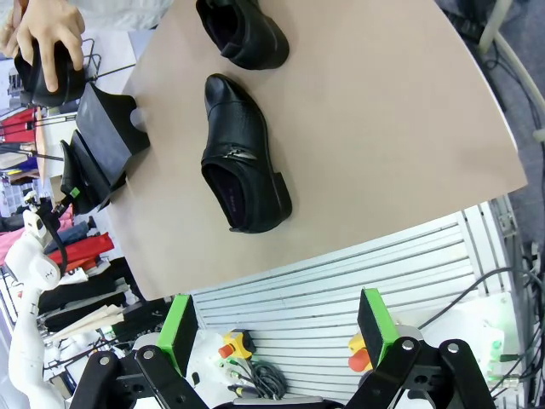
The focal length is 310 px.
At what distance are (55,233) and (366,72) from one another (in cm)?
88.9

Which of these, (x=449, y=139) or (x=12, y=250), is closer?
(x=449, y=139)

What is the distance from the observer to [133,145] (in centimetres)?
69.4

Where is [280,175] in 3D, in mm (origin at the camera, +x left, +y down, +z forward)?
(-13, -56, 475)

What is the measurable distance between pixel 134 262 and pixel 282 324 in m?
0.591

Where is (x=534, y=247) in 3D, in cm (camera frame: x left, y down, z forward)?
(-96.4, 13.3, 83.5)

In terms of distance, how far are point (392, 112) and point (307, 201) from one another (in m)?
0.183

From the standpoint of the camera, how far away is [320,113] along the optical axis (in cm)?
40.0

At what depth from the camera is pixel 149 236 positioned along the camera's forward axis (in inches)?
34.69

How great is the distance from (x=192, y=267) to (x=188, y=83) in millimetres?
436

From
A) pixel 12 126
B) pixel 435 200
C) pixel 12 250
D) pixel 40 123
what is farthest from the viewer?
pixel 12 126

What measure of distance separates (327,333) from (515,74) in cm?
108.6

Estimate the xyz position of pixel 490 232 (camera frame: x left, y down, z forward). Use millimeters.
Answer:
(-342, 33, 398)

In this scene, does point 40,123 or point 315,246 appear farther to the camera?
point 40,123

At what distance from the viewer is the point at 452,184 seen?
1.017 feet

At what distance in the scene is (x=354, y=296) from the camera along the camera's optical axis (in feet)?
2.006

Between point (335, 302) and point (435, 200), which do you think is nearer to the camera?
point (435, 200)

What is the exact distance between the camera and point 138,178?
827 millimetres

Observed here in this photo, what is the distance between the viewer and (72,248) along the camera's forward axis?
5.935ft

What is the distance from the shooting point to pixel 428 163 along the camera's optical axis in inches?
12.71

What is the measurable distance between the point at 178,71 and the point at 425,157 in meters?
0.502

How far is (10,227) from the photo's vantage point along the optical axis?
164.7cm

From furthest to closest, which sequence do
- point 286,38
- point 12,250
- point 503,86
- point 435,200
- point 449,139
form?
1. point 503,86
2. point 12,250
3. point 286,38
4. point 435,200
5. point 449,139
